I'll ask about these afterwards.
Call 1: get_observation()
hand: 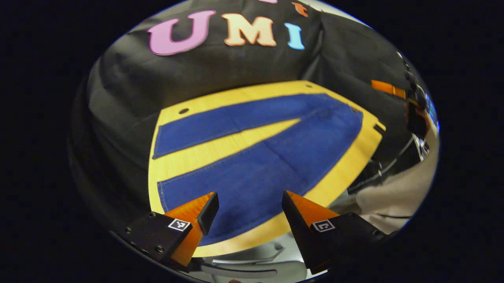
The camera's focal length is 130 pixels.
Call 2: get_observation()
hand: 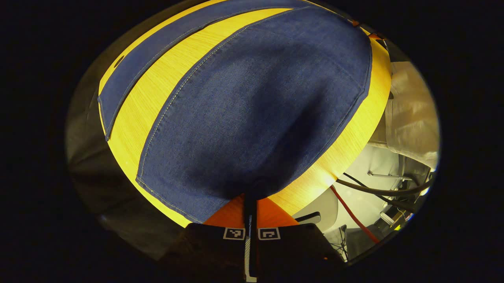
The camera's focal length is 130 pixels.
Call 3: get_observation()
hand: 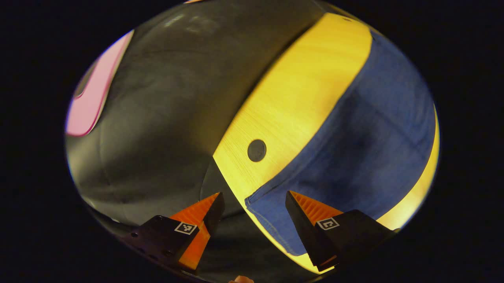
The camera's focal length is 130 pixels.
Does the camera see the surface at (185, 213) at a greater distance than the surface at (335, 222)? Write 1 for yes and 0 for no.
1

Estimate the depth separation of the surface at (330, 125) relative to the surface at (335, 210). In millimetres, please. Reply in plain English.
Roughly 75 millimetres.

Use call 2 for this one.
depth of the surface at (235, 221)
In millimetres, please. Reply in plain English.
It's roughly 78 millimetres from the lens.

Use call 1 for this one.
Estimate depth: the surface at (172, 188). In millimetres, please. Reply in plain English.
I'd say 209 millimetres.

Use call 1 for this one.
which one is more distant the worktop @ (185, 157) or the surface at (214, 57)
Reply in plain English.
The surface at (214, 57) is further.

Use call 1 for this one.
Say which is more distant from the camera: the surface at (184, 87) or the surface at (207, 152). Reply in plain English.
The surface at (184, 87) lies farther out.

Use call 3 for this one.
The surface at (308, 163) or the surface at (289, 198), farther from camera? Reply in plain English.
I think the surface at (308, 163).

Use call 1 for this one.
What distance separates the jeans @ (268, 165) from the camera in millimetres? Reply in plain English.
Approximately 252 millimetres.

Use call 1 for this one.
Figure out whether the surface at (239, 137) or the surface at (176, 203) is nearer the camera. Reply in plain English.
The surface at (176, 203), by the look of it.

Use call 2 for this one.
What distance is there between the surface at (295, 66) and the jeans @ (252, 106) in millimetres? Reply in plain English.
roughly 68 millimetres

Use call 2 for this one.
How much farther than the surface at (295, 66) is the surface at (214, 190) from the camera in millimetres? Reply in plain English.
Depth difference is 31 millimetres.

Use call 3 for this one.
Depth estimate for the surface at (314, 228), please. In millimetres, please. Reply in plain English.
The camera is 62 millimetres from the surface at (314, 228).

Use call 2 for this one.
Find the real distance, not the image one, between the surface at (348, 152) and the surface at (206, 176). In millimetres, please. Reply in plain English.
Estimated: 169 millimetres.

